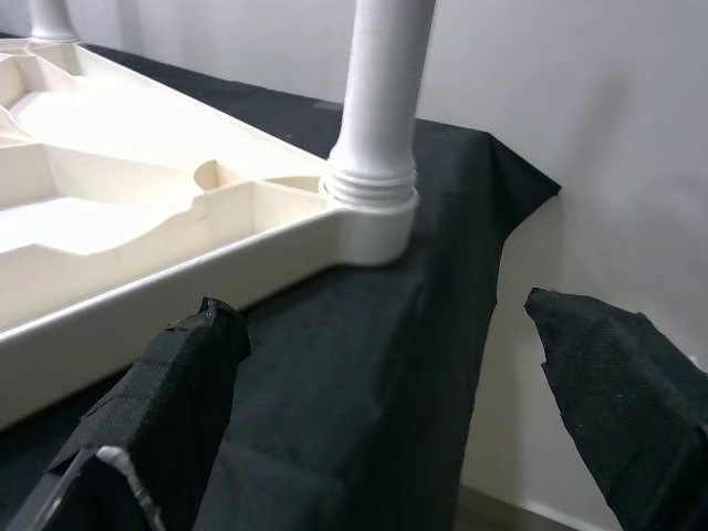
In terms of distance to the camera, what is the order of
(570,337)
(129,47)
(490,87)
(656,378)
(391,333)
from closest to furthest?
(656,378) < (570,337) < (391,333) < (490,87) < (129,47)

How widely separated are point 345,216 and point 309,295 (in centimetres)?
4.5

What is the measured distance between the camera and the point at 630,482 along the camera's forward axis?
70 millimetres

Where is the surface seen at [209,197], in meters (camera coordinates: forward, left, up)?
(0.202, 0.066, 0.030)

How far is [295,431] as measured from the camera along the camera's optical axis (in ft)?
0.532

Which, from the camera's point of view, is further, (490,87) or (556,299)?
(490,87)

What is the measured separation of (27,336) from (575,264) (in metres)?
0.575

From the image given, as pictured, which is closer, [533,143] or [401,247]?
[401,247]

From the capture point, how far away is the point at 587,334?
83mm

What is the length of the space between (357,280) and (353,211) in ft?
0.130

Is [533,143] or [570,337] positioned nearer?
[570,337]

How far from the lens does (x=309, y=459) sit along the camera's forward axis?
0.503 ft

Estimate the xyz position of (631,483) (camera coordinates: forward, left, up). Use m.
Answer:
(0.070, -0.042, -0.034)

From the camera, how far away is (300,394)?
0.178 m

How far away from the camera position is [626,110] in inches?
18.86

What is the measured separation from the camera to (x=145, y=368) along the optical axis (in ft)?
0.231

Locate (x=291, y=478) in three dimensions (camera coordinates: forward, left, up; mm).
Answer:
(147, 21, -69)

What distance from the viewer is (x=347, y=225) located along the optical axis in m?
0.240

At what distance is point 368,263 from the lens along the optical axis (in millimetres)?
260

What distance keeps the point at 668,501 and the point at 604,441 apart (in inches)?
0.53

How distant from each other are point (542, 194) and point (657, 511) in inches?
20.15

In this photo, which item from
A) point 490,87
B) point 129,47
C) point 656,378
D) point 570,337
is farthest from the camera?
point 129,47

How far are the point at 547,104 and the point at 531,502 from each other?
2.219 ft
